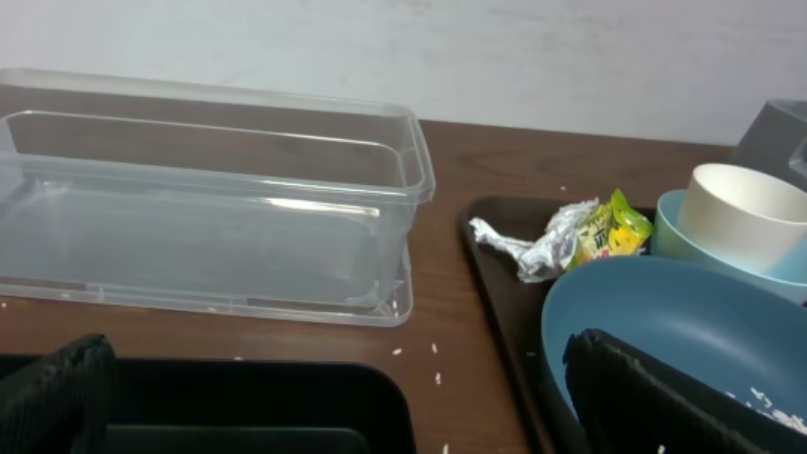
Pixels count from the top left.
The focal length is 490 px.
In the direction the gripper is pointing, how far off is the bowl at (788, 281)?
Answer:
Looks like 18.6 centimetres.
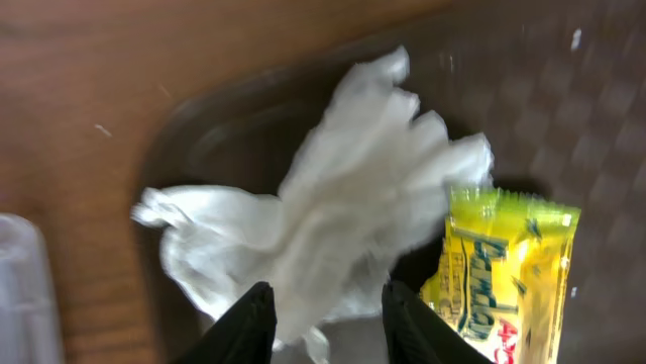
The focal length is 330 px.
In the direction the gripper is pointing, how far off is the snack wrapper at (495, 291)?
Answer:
Looks like 2.1 centimetres.
